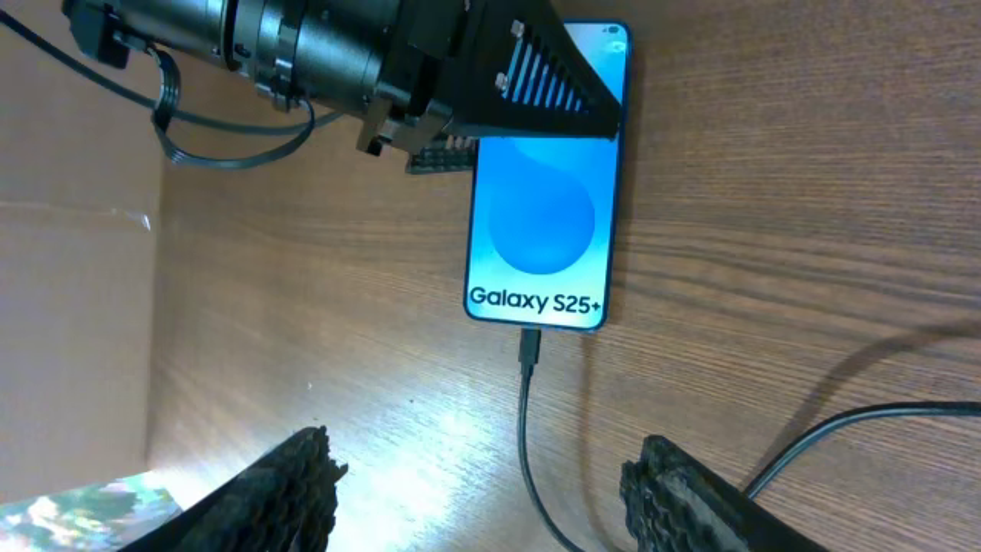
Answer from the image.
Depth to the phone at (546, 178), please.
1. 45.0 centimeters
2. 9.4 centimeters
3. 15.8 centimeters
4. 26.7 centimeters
4
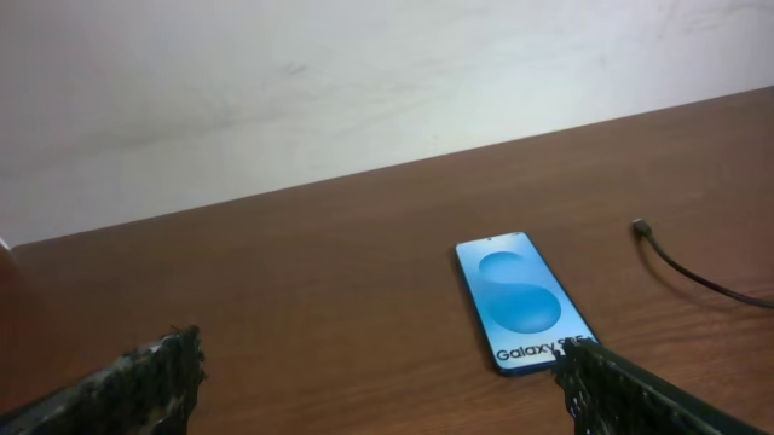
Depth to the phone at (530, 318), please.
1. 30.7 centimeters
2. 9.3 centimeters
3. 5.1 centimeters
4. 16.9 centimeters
1
